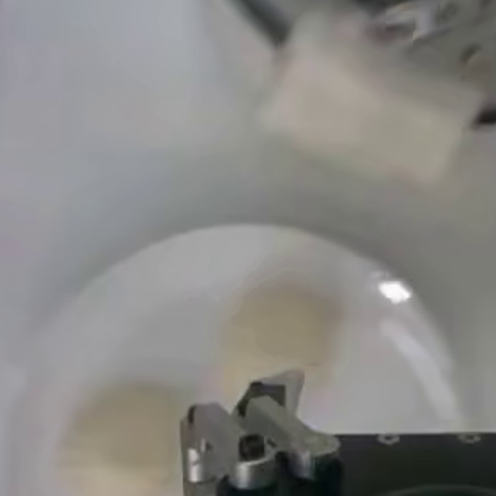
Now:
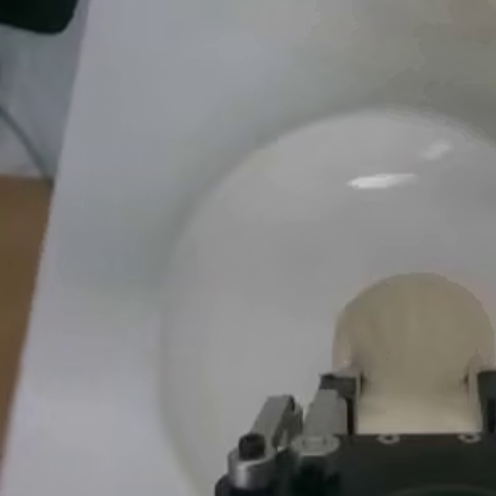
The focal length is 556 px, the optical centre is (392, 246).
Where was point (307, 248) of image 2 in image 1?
[179, 342]
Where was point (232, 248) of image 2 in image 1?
[101, 339]
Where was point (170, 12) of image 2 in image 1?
[60, 99]
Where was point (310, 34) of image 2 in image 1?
[203, 135]
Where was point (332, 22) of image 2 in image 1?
[226, 125]
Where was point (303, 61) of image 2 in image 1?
[194, 160]
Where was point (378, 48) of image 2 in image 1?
[269, 154]
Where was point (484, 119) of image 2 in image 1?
[366, 229]
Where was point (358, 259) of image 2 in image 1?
[229, 356]
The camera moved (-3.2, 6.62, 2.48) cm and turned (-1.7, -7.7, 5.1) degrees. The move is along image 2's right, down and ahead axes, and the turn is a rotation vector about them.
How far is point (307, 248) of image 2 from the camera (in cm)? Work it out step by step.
In image 1: (179, 342)
Lens distortion: small
Without the rotation = (179, 342) rotated by (1.7, 7.7, -5.1) degrees = (270, 336)
Disparity in y = 336 - 248 = 88 px
Pixels from centre = 336 - 246 = 90 px
Depth = (focal length * move down - pixels from centre * move ahead) / disparity = (556 * 6.62 - 90 * 2.48) / 88 = (3680.72 - 223.2) / 88 = 3457.52 / 88 = 39.3 cm
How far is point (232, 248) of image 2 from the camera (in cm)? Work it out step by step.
In image 1: (101, 339)
Lens distortion: small
Without the rotation = (101, 339) rotated by (1.7, 7.7, -5.1) degrees = (199, 338)
Disparity in y = 338 - 248 = 90 px
Pixels from centre = 338 - 246 = 92 px
Depth = (focal length * move down - pixels from centre * move ahead) / disparity = (556 * 6.62 - 92 * 2.48) / 90 = (3680.72 - 228.16) / 90 = 3452.56 / 90 = 38.4 cm
